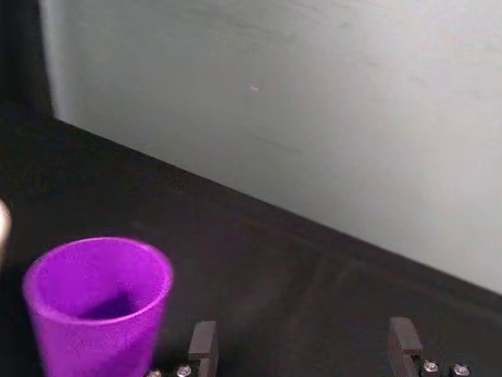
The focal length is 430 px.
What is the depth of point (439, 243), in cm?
71.5
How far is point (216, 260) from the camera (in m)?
0.37
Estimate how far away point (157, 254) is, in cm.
23.0
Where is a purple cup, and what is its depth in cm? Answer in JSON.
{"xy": [96, 292], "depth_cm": 24.4}
